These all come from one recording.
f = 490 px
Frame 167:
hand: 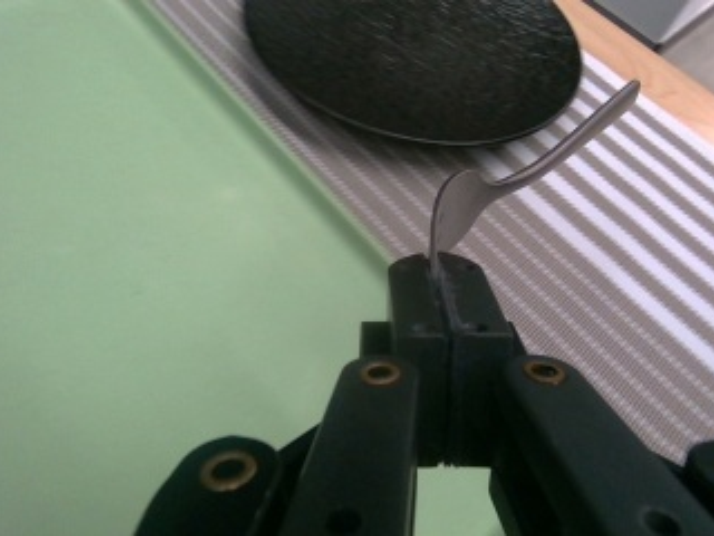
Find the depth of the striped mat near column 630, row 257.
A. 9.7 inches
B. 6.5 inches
A
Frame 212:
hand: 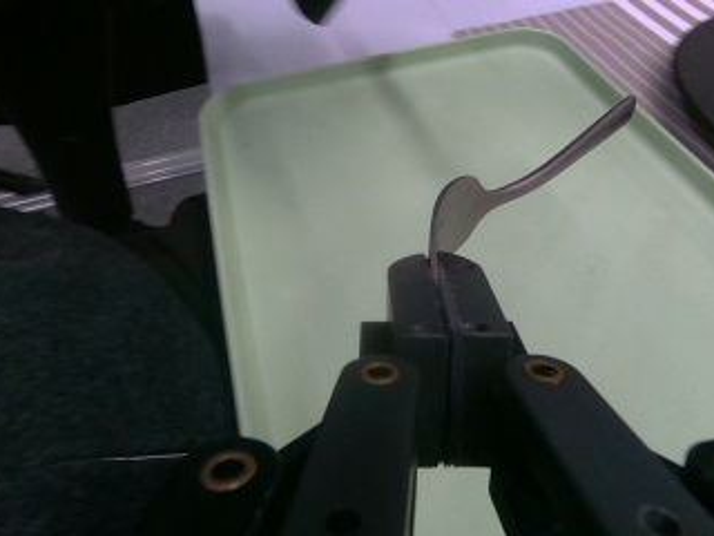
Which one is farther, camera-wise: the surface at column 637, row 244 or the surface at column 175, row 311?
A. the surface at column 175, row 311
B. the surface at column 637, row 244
A
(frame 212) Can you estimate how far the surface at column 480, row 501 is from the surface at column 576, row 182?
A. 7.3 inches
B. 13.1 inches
A
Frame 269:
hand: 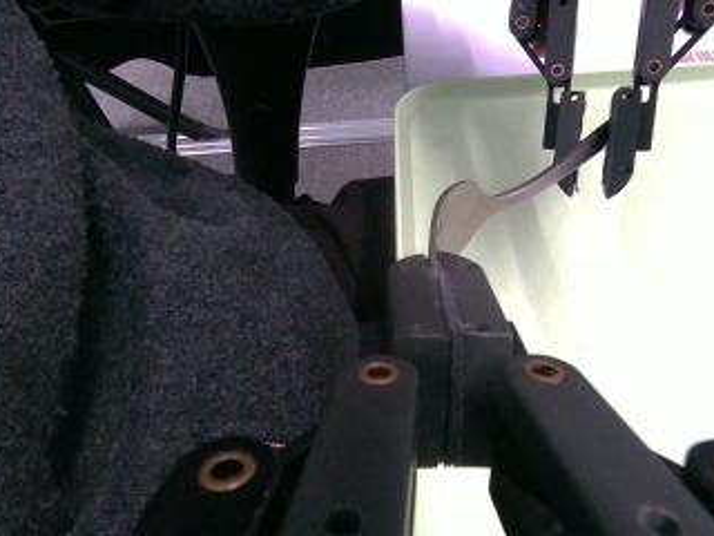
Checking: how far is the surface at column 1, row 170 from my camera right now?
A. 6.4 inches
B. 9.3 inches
A
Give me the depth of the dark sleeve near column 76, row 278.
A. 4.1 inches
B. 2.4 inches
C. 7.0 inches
C
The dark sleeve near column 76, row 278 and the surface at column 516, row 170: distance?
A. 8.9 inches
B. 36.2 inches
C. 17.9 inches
A
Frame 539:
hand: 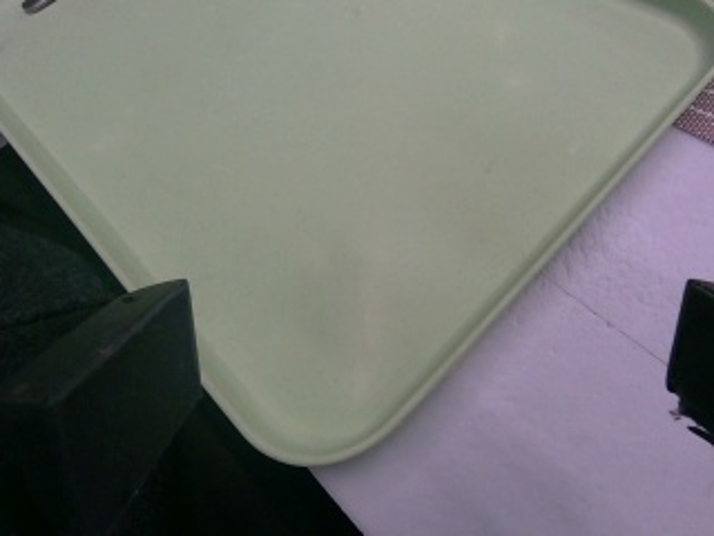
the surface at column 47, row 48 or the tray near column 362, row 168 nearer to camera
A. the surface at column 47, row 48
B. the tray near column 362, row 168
B
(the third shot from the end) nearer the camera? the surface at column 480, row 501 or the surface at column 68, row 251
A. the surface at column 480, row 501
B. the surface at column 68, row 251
A
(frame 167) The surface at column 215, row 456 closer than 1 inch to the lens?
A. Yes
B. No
B
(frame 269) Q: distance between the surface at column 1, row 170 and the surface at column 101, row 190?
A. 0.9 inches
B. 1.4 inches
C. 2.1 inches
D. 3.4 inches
C
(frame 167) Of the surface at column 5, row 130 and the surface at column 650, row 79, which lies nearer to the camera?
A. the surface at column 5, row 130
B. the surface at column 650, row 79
A
